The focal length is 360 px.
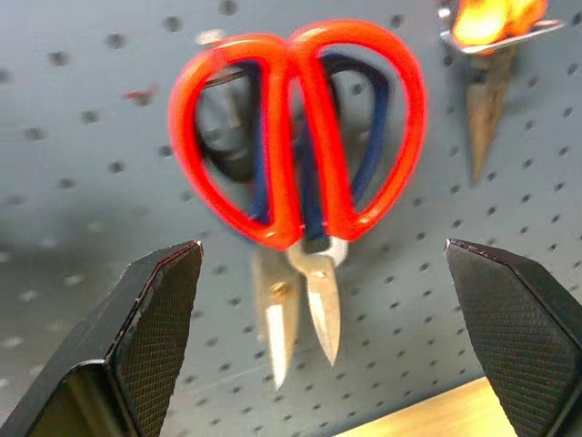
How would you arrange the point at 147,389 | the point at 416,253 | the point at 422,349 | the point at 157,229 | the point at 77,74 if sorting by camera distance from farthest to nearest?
the point at 422,349 > the point at 416,253 > the point at 157,229 > the point at 77,74 > the point at 147,389

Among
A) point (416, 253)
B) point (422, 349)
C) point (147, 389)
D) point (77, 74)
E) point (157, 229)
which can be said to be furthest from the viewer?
point (422, 349)

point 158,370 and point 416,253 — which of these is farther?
point 416,253

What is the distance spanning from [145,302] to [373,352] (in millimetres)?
254

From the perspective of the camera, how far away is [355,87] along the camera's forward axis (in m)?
0.182

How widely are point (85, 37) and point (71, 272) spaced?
0.123 meters

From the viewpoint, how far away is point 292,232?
15.4 cm

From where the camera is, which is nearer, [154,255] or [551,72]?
[154,255]

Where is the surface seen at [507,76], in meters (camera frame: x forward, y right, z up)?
(0.194, 0.120, 0.080)

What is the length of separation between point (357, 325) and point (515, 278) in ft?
0.666

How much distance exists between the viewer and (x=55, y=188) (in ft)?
0.585

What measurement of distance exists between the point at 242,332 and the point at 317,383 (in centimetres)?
8.9

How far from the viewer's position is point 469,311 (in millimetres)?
93

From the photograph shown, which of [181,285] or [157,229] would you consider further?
[157,229]

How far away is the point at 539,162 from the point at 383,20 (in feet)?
0.469

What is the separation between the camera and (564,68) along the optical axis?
0.660 ft

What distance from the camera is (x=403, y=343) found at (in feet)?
0.949

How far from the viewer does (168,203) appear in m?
0.191

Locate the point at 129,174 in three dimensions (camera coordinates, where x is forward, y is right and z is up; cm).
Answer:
(18.1, -8.2, 2.4)

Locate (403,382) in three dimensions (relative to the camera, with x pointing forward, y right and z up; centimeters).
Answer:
(30.8, 9.7, -14.0)

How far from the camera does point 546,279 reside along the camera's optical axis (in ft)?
0.239

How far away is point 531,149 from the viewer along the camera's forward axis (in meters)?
0.223

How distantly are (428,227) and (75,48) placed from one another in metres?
0.217
